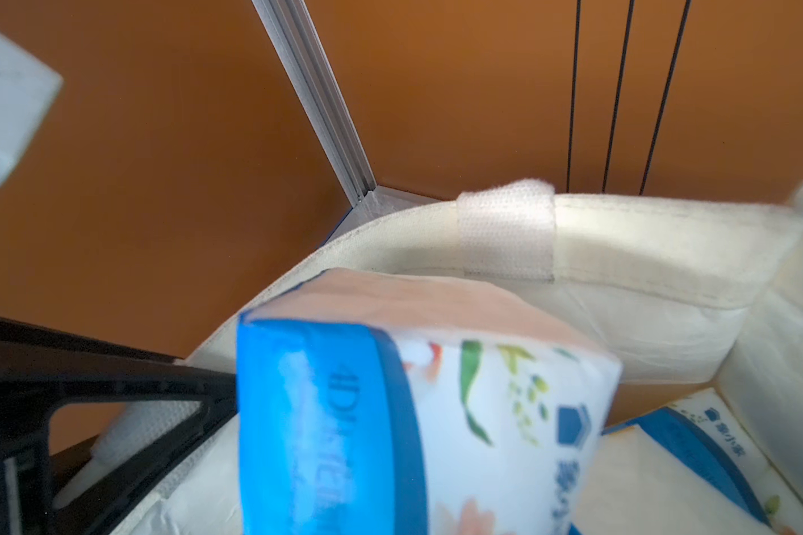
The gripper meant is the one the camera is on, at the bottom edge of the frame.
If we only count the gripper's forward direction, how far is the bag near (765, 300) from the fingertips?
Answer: 4.0 cm.
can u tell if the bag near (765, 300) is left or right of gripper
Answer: Right.
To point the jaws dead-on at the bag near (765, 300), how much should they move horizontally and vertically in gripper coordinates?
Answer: 11.0 cm to the right / 3.4 cm up.
